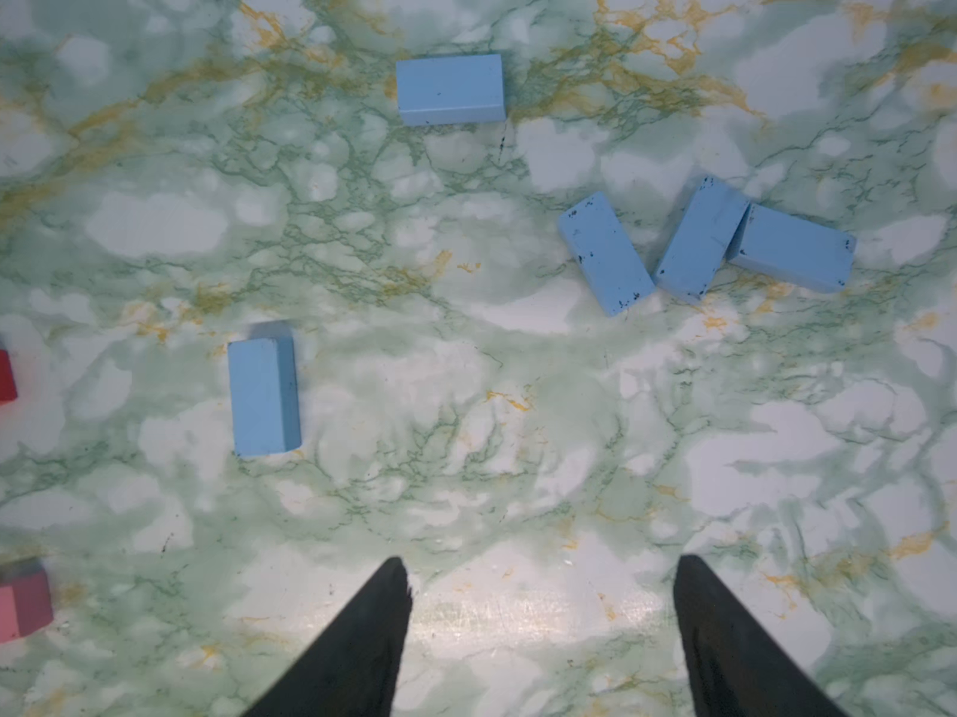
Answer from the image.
vertical fingertip jog to the crosswise blue block at column 786, row 247 in wrist frame: 4 cm up
the crosswise blue block at column 786, row 247 L/R of the jaws: right
the crosswise blue block at column 786, row 247 approach-axis distance ahead of gripper: 16 cm
the light blue block at column 264, row 386 distance along gripper axis: 12 cm
the light blue block at column 264, row 386 side relative to gripper (left/right): left
